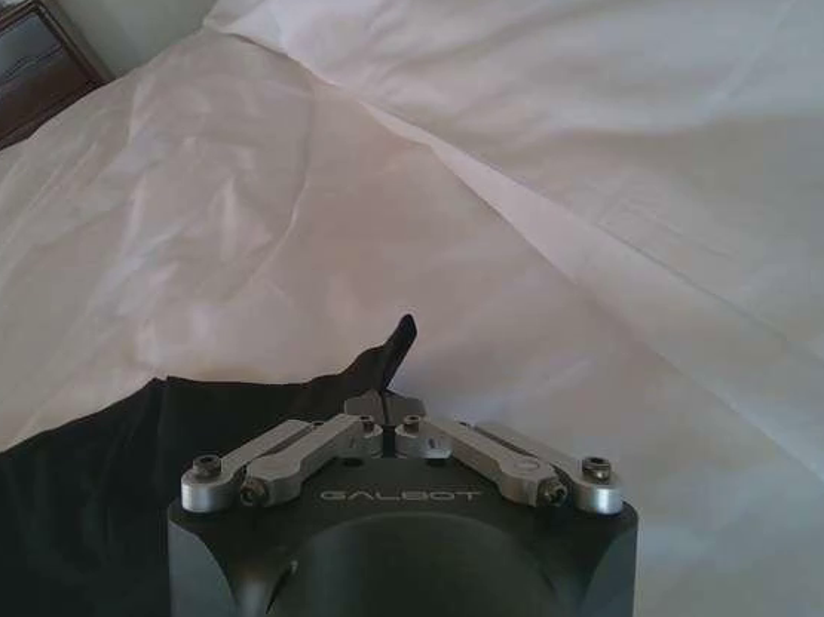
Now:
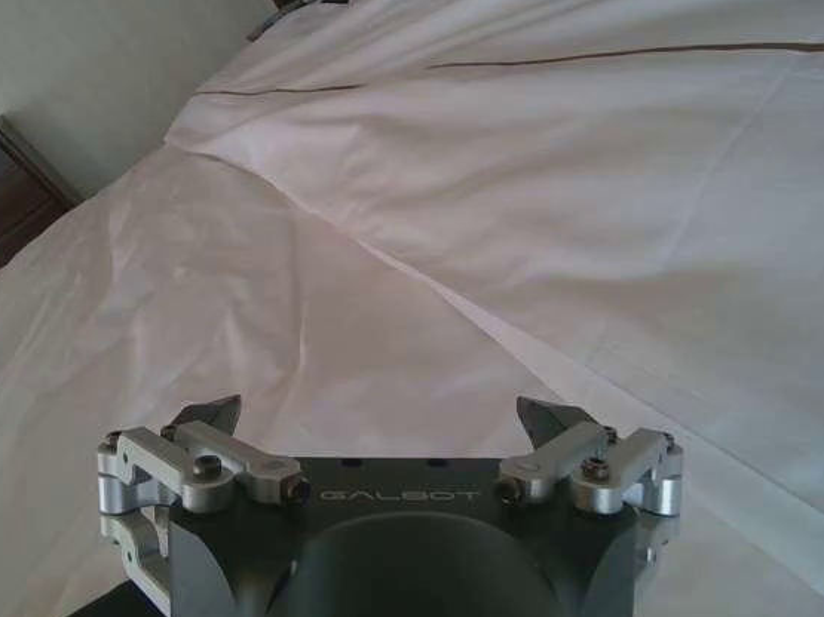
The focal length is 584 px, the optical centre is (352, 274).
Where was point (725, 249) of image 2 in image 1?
[790, 92]
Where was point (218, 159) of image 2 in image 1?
[250, 40]
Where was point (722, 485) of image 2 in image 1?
[728, 355]
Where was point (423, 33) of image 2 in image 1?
out of view
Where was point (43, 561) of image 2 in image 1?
[12, 394]
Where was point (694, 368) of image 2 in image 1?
[721, 222]
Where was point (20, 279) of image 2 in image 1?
[40, 145]
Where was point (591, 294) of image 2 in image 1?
[615, 147]
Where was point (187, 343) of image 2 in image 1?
[185, 207]
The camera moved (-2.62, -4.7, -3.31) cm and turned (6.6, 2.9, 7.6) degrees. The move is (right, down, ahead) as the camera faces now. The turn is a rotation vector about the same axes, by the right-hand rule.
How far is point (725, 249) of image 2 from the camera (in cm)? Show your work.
Same point in image 1: (790, 92)
Lens distortion: small
Corrected for the turn = (790, 92) rotated by (-6.6, -2.9, -7.6) degrees = (711, 118)
Parallax in y = 118 - 249 = -131 px
Pixels from centre = 118 - 274 = -156 px
Depth = (focal length · move down - pixels from centre · move ahead) / parallax = (584 · (-4.7) - (-156) · (-3.31)) / (-131) = (-2744.8 - 516.36) / (-131) = -3261.16 / (-131) = 24.9 cm
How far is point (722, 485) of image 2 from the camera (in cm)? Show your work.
Same point in image 1: (728, 355)
Lens distortion: small
Corrected for the turn = (728, 355) rotated by (-6.6, -2.9, -7.6) degrees = (705, 373)
Parallax in y = 373 - 485 = -112 px
Pixels from centre = 373 - 274 = 99 px
Depth = (focal length · move down - pixels from centre · move ahead) / parallax = (584 · (-4.7) - 99 · (-3.31)) / (-112) = (-2744.8 - (-327.69)) / (-112) = -2417.11 / (-112) = 21.6 cm
